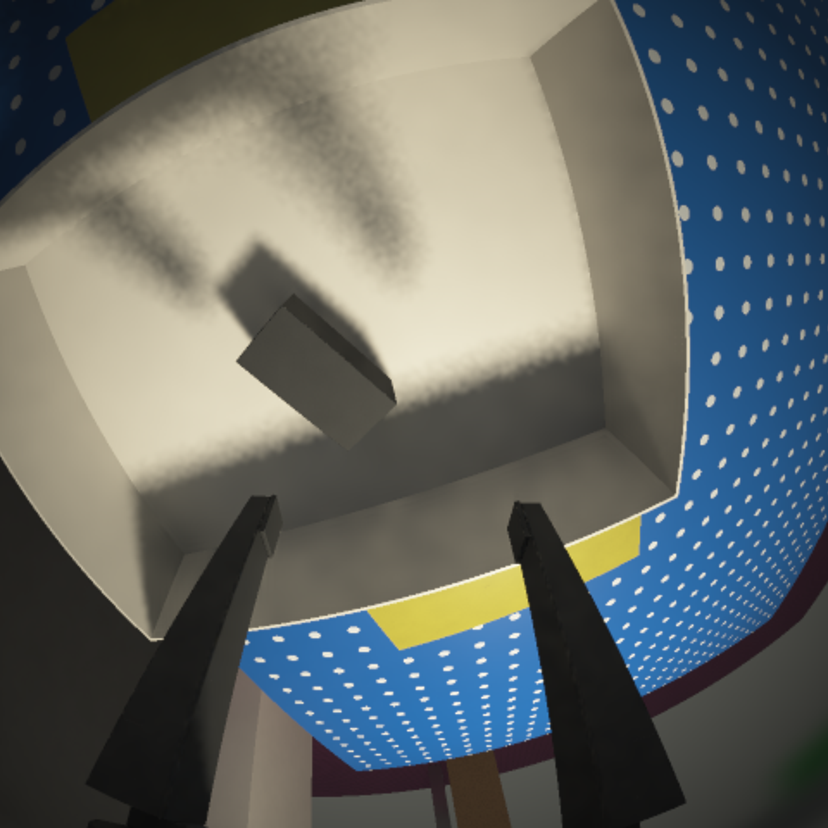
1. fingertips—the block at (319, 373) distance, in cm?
7.1 cm
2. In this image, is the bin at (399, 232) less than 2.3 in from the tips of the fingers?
no
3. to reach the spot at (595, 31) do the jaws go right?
yes
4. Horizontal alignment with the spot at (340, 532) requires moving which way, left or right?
left
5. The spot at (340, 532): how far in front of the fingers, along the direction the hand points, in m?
0.061 m
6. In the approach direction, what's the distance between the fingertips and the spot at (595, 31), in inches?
2.2 in
